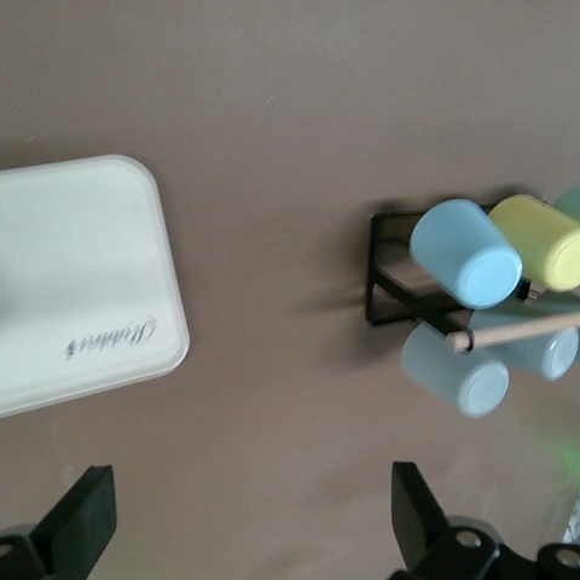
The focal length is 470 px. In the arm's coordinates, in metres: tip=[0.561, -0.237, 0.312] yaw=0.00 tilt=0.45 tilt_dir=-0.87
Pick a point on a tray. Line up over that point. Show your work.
Tray: at (40, 284)
Going straight down, the gripper lands at: (171, 228)
Gap right in the picture ≈ -0.122 m
Gap up in the picture ≈ -0.039 m
Picture right, in the arm's axes = (cos(yaw), sin(yaw)) = (cos(0.00), sin(0.00)) = (1.000, 0.000)
Picture up, in the arm's axes = (-sin(yaw), cos(yaw)) = (0.000, 1.000)
Move = gap right × picture right + gap up × picture up = -0.122 × (1.000, 0.000) + (-0.039) × (0.000, 1.000) = (-0.122, -0.039) m
New position = tip + move = (0.561, -0.237) + (-0.122, -0.039) = (0.439, -0.276) m
Distance to move = √((-0.122)² + (-0.039)²) = 0.128 m
Lined up already (within 0.02 m)? 0.128 ≥ 0.02, so no
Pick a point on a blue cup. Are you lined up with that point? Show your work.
Blue cup: at (463, 251)
Going straight down, the gripper lands at: (171, 228)
Gap right in the picture ≈ 0.222 m
Gap up in the picture ≈ -0.004 m
Picture right, in the arm's axes = (cos(yaw), sin(yaw)) = (cos(0.00), sin(0.00)) = (1.000, 0.000)
Picture up, in the arm's axes = (-sin(yaw), cos(yaw)) = (0.000, 1.000)
Move = gap right × picture right + gap up × picture up = 0.222 × (1.000, 0.000) + (-0.004) × (0.000, 1.000) = (0.222, -0.004) m
New position = tip + move = (0.561, -0.237) + (0.222, -0.004) = (0.783, -0.241) m
Distance to move = √(0.222² + (-0.004)²) = 0.222 m
Lined up (within 0.02 m)? 0.222 ≥ 0.02, so no
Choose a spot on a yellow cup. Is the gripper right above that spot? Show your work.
Yellow cup: at (547, 239)
Going straight down, the gripper lands at: (171, 228)
Gap right in the picture ≈ 0.304 m
Gap up in the picture ≈ -0.002 m
Picture right, in the arm's axes = (cos(yaw), sin(yaw)) = (cos(0.00), sin(0.00)) = (1.000, 0.000)
Picture up, in the arm's axes = (-sin(yaw), cos(yaw)) = (0.000, 1.000)
Move = gap right × picture right + gap up × picture up = 0.304 × (1.000, 0.000) + (-0.002) × (0.000, 1.000) = (0.304, -0.002) m
New position = tip + move = (0.561, -0.237) + (0.304, -0.002) = (0.865, -0.239) m
Distance to move = √(0.304² + (-0.002)²) = 0.304 m
Lined up (within 0.02 m)? 0.304 ≥ 0.02, so no
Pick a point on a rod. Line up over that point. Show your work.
Rod: at (554, 324)
Going straight down, the gripper lands at: (171, 228)
Gap right in the picture ≈ 0.296 m
Gap up in the picture ≈ -0.066 m
Picture right, in the arm's axes = (cos(yaw), sin(yaw)) = (cos(0.00), sin(0.00)) = (1.000, 0.000)
Picture up, in the arm's axes = (-sin(yaw), cos(yaw)) = (0.000, 1.000)
Move = gap right × picture right + gap up × picture up = 0.296 × (1.000, 0.000) + (-0.066) × (0.000, 1.000) = (0.296, -0.066) m
New position = tip + move = (0.561, -0.237) + (0.296, -0.066) = (0.857, -0.303) m
Distance to move = √(0.296² + (-0.066)²) = 0.303 m
Lined up already (within 0.02 m)? 0.303 ≥ 0.02, so no
